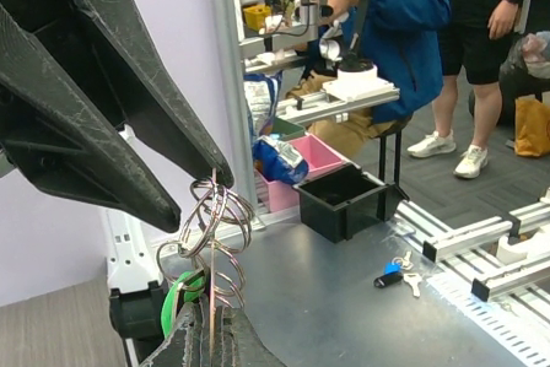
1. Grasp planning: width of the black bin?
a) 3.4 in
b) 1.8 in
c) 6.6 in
c
